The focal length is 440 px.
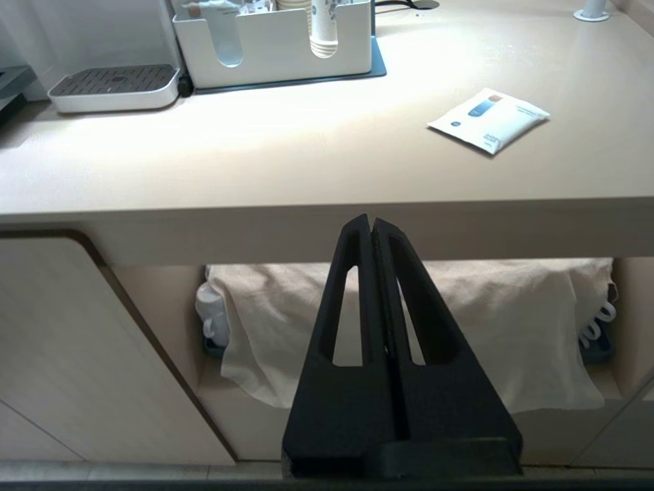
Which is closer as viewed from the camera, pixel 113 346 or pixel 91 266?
pixel 91 266

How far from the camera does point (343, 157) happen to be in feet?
1.77

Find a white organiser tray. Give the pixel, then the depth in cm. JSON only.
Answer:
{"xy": [270, 43], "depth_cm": 65.0}

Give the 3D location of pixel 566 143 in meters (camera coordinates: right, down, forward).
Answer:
(0.285, -0.121, 0.527)

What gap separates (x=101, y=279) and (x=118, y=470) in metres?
0.84

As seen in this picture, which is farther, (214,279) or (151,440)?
(151,440)

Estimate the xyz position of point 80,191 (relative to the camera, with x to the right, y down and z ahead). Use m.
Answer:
(-0.297, -0.064, 0.539)

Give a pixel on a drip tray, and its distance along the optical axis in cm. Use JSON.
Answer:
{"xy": [114, 87], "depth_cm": 67.1}

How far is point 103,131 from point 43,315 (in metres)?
0.29

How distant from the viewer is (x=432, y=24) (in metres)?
0.81

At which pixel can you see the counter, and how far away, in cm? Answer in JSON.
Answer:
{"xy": [237, 164], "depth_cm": 55.0}

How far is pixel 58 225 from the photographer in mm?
540

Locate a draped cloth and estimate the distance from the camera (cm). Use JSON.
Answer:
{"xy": [509, 321], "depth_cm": 77.9}

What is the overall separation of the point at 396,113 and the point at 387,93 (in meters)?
0.06

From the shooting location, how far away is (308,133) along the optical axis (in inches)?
23.14

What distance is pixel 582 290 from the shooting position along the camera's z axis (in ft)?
2.48

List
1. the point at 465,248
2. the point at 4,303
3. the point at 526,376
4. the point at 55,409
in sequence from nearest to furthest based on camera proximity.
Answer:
the point at 465,248, the point at 4,303, the point at 526,376, the point at 55,409

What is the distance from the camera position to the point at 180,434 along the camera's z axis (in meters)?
0.99

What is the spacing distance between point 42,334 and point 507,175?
0.72 meters

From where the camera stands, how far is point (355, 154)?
0.54 meters

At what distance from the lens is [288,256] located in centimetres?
54.6

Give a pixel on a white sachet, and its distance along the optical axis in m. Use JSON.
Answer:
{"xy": [487, 119], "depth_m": 0.565}
